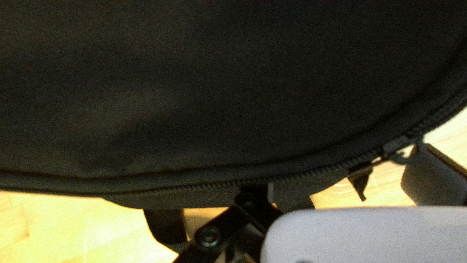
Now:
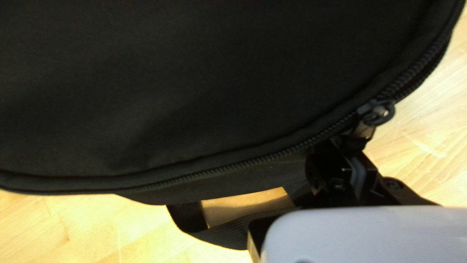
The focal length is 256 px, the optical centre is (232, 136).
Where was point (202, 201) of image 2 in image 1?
[184, 209]
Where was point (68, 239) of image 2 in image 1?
[27, 235]
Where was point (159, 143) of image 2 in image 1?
[138, 141]
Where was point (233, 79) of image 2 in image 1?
[236, 75]
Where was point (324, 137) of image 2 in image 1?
moved
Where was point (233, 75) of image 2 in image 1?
[236, 70]
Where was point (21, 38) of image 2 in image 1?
out of view
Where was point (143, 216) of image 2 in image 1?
[116, 218]
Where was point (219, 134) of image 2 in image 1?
[211, 138]
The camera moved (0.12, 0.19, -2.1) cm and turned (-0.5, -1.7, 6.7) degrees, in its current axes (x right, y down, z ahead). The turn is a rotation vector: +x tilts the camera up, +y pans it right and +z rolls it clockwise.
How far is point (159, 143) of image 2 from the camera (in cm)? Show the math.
In image 1: (138, 141)
Lens distortion: small
Without the rotation = (138, 141) rotated by (0.5, 1.7, -6.7) degrees = (148, 149)
Parallax in x = 148 - 159 = -11 px
Pixels from centre = 148 - 232 = -84 px
Depth = (focal length * move right - pixels from centre * move ahead) / parallax = (256 * 0.12 - (-84) * (-2.1)) / (-11) = (30.72 - 176.4) / (-11) = -145.68 / (-11) = 13.2 cm
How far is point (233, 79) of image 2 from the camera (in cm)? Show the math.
In image 1: (236, 75)
Lens distortion: small
Without the rotation = (236, 75) rotated by (0.5, 1.7, -6.7) degrees = (236, 72)
Parallax in y = 72 - 79 = -7 px, too small to triangulate
Depth by eye ≈ 11.9 cm
